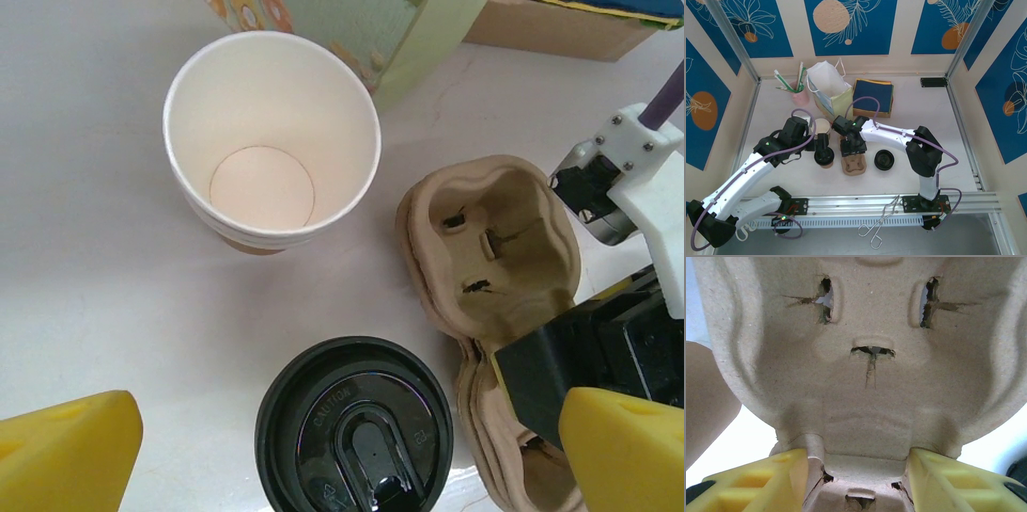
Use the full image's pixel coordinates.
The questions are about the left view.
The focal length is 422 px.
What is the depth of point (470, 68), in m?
0.348
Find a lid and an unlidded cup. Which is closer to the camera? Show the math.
Lid: at (353, 427), depth ≈ 16.9 cm
Unlidded cup: at (272, 140), depth ≈ 24.9 cm
Comparison: 16.9 < 24.9
Answer: lid
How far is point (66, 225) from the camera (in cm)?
25.0
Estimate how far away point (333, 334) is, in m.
0.279
